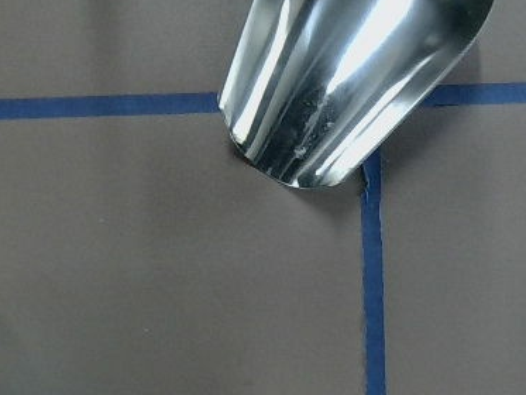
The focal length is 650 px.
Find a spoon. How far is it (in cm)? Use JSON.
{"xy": [356, 27], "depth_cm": 29.6}
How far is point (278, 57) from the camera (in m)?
0.300
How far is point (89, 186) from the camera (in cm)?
32.3
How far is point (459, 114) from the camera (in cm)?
31.8
